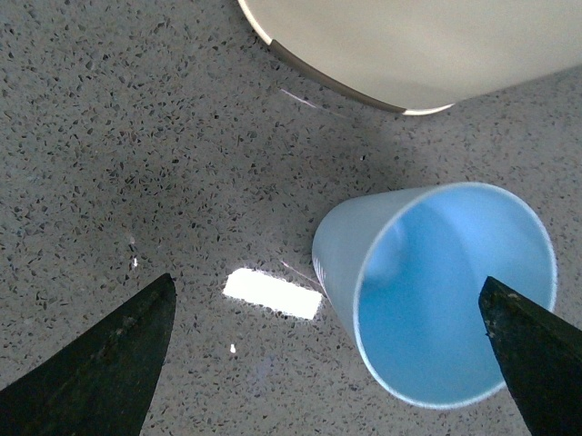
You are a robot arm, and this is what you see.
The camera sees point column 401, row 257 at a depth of 7.7 inches.
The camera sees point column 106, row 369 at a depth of 2.7 inches.
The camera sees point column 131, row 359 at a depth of 3.1 inches.
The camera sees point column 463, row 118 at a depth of 8.2 inches.
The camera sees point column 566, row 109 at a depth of 8.9 inches.
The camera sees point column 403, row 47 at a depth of 4.6 inches.
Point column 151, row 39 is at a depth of 6.4 inches.
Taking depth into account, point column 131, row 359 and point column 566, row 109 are 10.8 inches apart.
